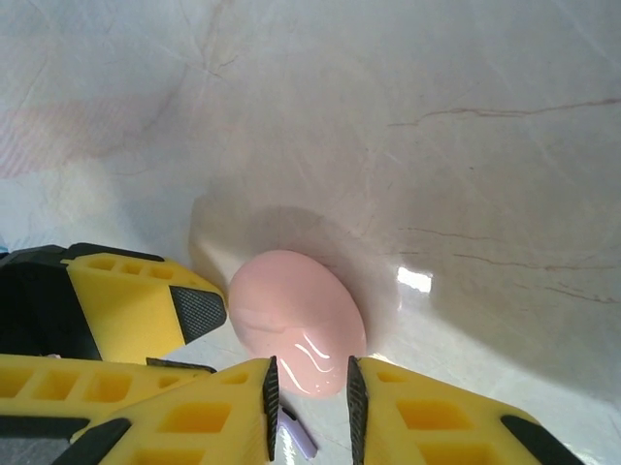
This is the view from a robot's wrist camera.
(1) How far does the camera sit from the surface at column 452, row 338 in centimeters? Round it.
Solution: Around 10cm.
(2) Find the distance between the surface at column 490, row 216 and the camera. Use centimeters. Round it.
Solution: Around 8cm.
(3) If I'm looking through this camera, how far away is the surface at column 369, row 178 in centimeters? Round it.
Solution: Around 10cm.
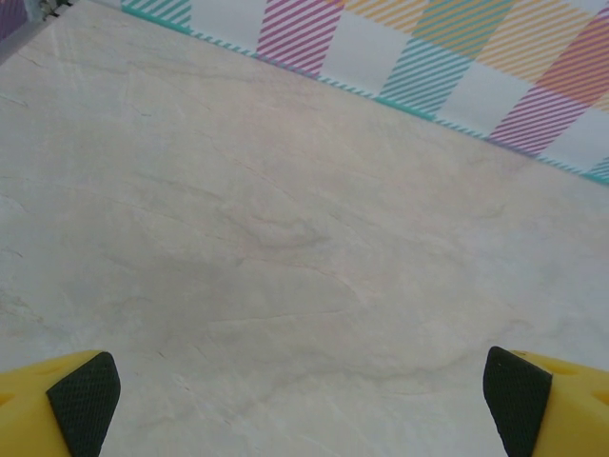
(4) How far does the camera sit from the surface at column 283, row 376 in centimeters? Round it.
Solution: Around 25cm.
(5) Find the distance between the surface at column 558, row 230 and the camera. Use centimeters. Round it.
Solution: Around 45cm.
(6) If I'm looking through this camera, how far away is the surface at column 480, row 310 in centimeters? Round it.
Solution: Around 34cm.
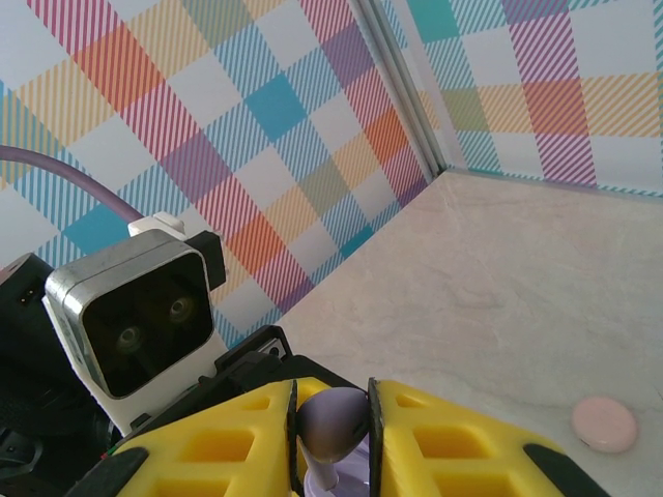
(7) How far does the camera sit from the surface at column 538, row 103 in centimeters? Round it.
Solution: Around 61cm.
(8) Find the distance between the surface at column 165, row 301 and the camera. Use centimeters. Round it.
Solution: Around 13cm.
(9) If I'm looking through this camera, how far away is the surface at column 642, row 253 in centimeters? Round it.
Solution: Around 49cm.
